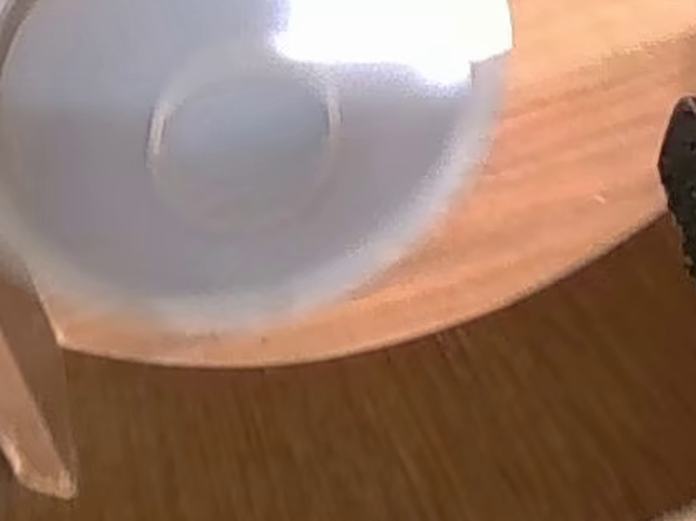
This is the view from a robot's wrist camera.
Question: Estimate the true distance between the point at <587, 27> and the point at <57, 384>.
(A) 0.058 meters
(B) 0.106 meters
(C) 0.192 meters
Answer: C

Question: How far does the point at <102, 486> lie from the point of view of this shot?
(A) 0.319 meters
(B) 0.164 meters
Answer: A

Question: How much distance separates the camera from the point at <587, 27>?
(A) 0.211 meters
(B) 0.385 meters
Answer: A

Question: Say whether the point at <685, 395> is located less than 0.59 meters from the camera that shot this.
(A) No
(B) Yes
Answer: B

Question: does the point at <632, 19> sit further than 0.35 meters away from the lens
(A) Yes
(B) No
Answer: B

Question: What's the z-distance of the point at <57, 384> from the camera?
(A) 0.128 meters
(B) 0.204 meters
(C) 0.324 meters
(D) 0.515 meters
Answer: C

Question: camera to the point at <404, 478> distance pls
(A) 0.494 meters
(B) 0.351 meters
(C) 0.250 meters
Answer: B

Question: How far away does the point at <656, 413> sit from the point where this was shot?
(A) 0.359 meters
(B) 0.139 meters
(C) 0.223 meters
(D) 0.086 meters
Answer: A

